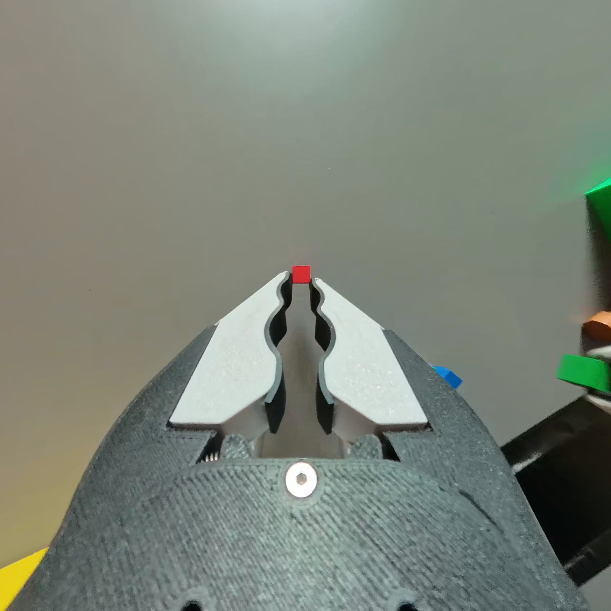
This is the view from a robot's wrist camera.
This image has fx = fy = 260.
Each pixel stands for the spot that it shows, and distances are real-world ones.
how far away is point (x=20, y=529) from point (x=421, y=351)
Use a full sentence.
From point (x=421, y=351) to point (x=20, y=529) it is 271 millimetres.
Give an estimate of the distance between point (x=95, y=70) and point (x=311, y=280). Use a full sentence.
Point (x=311, y=280) lies at a distance from point (x=95, y=70) of about 185 millimetres.
At what distance from the camera does point (x=421, y=351) appear? Use a full sentence.
Measured from the camera, point (x=421, y=351) is 179 millimetres away.
